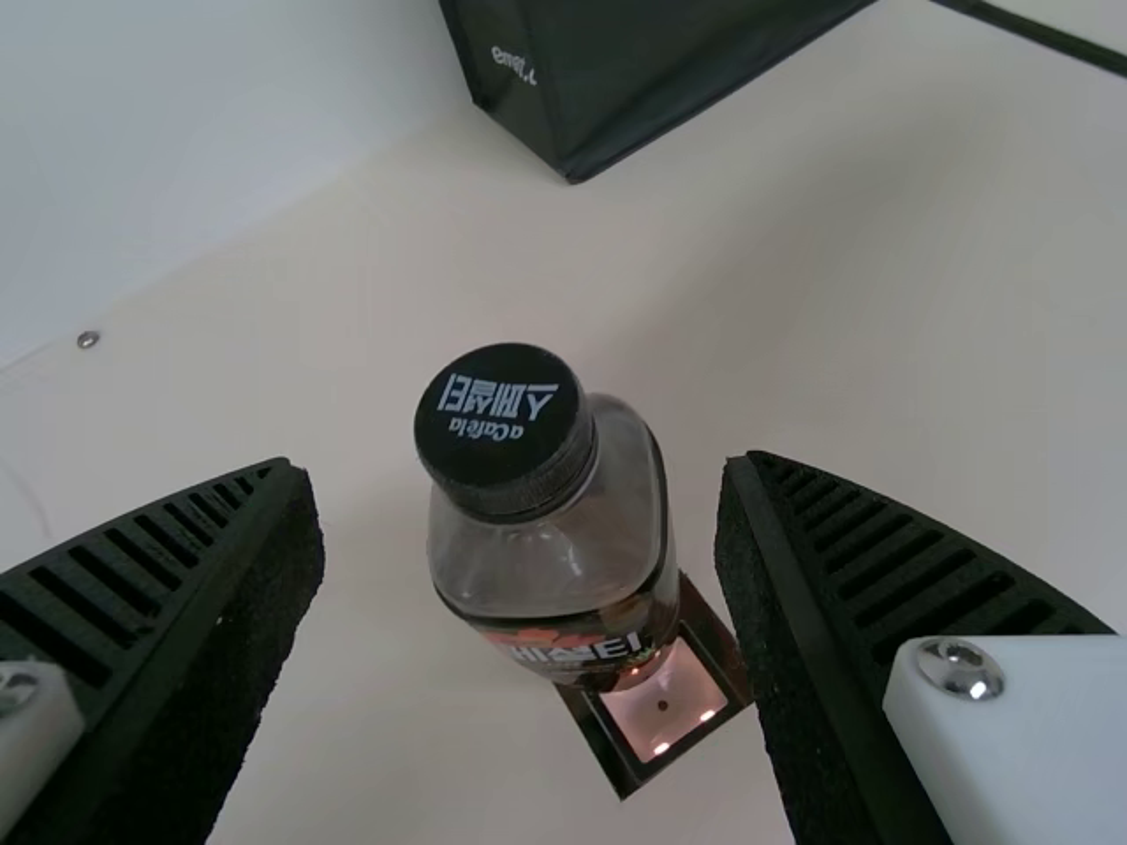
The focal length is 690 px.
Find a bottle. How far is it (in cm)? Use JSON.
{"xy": [550, 527], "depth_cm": 16.5}
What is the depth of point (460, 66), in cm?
47.4
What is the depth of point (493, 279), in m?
0.409
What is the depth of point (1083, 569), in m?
0.263
